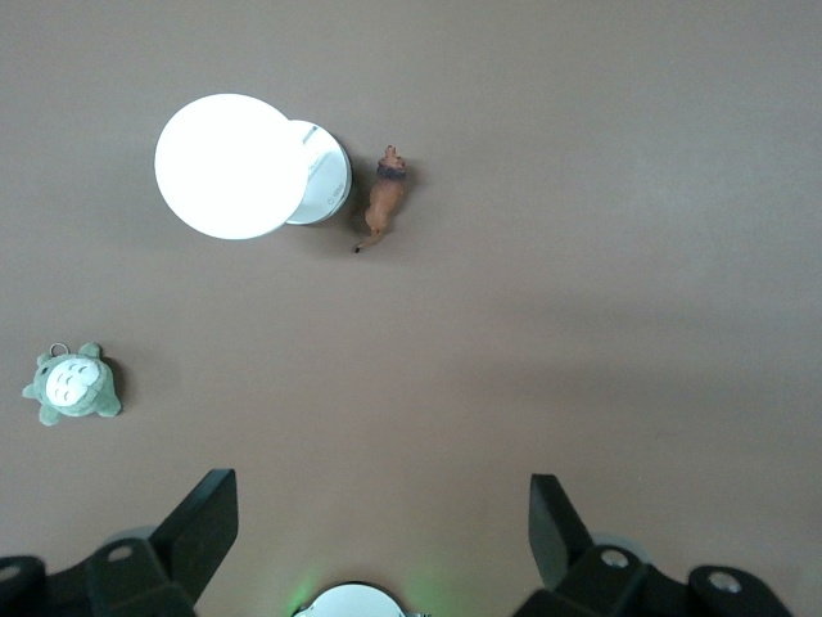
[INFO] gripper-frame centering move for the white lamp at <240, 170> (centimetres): left: 12.8, up: 15.5
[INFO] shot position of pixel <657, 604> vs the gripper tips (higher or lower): lower
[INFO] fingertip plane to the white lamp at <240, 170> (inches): 9.5
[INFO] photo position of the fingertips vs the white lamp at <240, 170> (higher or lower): lower
